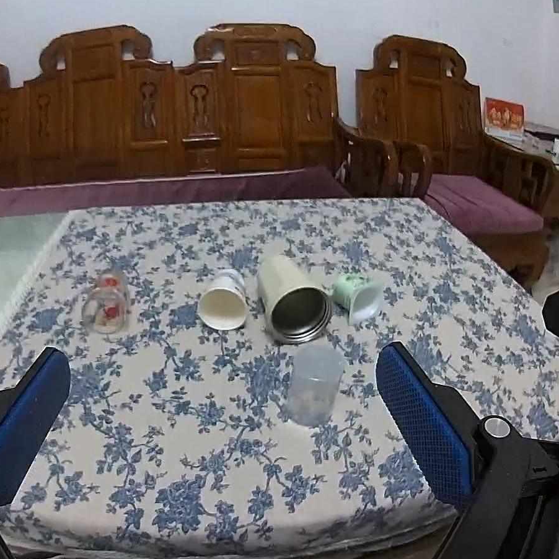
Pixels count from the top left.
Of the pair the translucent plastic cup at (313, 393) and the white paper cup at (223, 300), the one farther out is the white paper cup.
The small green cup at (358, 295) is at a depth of 54.0cm.
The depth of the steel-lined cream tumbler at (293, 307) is 54.0cm.
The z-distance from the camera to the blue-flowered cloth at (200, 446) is 37.3cm.
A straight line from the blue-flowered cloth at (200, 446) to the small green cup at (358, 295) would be 31.5cm long.
